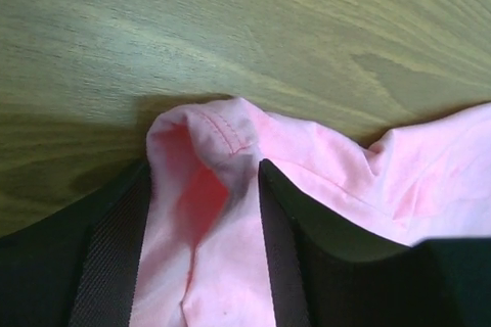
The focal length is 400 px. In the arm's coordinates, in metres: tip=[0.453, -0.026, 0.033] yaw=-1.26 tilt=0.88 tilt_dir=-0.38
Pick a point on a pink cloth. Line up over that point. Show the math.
Pink cloth: at (462, 174)
Going straight down, the gripper lands at: (188, 154)
Offset right in the image: about 0.294 m
Offset up in the image: about -0.085 m
Image right, in the arm's axes = (cos(yaw), sin(yaw)) = (cos(-1.26), sin(-1.26)) = (0.306, -0.952)
Image up, in the arm's axes = (-sin(yaw), cos(yaw)) = (0.952, 0.306)
Move = offset right * image right + offset up * image up = 0.294 * (0.306, -0.952) + (-0.085) * (0.952, 0.306) = (0.009, -0.306) m
New position = tip + move = (0.453, -0.026) + (0.009, -0.306) = (0.462, -0.332) m
Distance to move = sqrt(0.009^2 + (-0.306)^2) = 0.306 m
Lined up before the move (within 0.02 m)? 0.306 >= 0.02, so no
